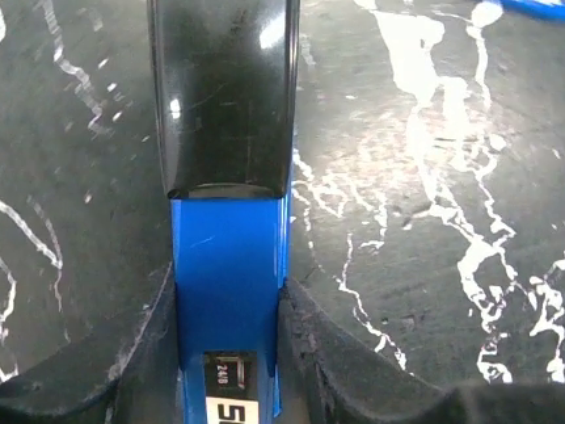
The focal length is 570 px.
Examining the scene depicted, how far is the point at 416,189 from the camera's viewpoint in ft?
0.63

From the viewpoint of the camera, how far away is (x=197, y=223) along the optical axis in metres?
0.12

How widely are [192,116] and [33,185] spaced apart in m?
0.10

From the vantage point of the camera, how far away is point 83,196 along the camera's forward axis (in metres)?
0.18

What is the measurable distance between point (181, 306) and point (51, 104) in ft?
0.30

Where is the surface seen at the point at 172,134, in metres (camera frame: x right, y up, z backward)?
(-0.021, 0.015, -0.107)

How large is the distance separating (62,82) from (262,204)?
0.315ft

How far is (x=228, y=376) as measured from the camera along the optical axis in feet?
0.43

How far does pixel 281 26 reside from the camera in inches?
3.92

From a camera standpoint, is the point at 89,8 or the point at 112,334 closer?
the point at 112,334

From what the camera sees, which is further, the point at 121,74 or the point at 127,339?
the point at 121,74

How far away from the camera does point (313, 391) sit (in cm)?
7.3

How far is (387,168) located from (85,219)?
0.10 m

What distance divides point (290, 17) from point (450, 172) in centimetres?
10.9

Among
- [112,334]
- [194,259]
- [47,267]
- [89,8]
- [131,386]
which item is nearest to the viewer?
[131,386]

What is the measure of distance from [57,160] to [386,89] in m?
0.11

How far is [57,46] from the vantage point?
17.0 cm

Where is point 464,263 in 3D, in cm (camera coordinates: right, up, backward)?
(6.3, -1.8, -20.3)

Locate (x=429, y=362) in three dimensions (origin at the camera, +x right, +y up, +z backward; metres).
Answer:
(0.053, -0.055, -0.213)

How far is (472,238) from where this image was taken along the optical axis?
0.656 feet

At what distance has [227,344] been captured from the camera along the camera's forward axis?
0.417 feet

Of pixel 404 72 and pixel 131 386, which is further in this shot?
pixel 404 72

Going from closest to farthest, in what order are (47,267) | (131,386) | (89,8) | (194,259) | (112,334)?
(131,386)
(112,334)
(194,259)
(89,8)
(47,267)
